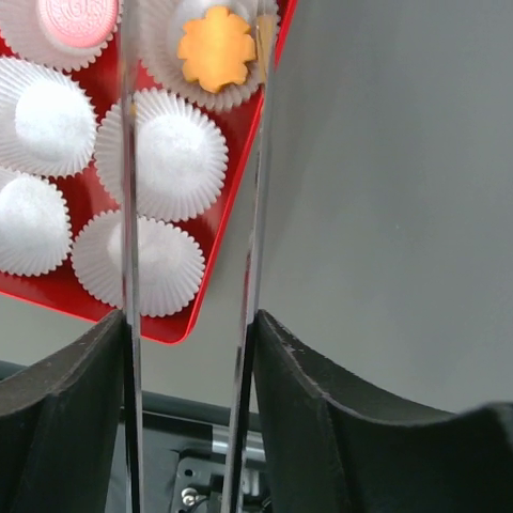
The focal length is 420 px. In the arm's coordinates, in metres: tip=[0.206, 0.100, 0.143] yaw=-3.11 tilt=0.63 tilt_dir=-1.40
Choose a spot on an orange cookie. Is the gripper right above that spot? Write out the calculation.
Orange cookie: pixel (217, 43)
Going straight down, the gripper lands at: (206, 263)
Error right in the image ≈ 0.002 m
Error up in the image ≈ 0.115 m
Image right, in the arm's axes = (cos(yaw), sin(yaw)) = (cos(-3.11), sin(-3.11)) = (-1.000, -0.032)
Image up, in the arm's axes = (-sin(yaw), cos(yaw)) = (0.032, -1.000)
Move = error right × image right + error up × image up = 0.002 × (-1.000, -0.032) + 0.115 × (0.032, -1.000) = (0.002, -0.115) m
Goal = tip + move = (0.206, 0.100) + (0.002, -0.115) = (0.208, -0.015) m
Distance to move = √(0.002² + (-0.115)²) = 0.115 m
Lined up (within 0.02 m)? 0.115 ≥ 0.02, so no
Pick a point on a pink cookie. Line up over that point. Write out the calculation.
Pink cookie: pixel (79, 24)
Going straight down, the gripper lands at: (206, 263)
Error right in the image ≈ -0.076 m
Error up in the image ≈ 0.127 m
Image right, in the arm's axes = (cos(yaw), sin(yaw)) = (cos(-3.11), sin(-3.11)) = (-1.000, -0.032)
Image up, in the arm's axes = (-sin(yaw), cos(yaw)) = (0.032, -1.000)
Move = error right × image right + error up × image up = -0.076 × (-1.000, -0.032) + 0.127 × (0.032, -1.000) = (0.080, -0.125) m
Goal = tip + move = (0.206, 0.100) + (0.080, -0.125) = (0.286, -0.025) m
Distance to move = √(0.080² + (-0.125)²) = 0.148 m
Lined up before the move (within 0.02 m)? 0.148 ≥ 0.02, so no
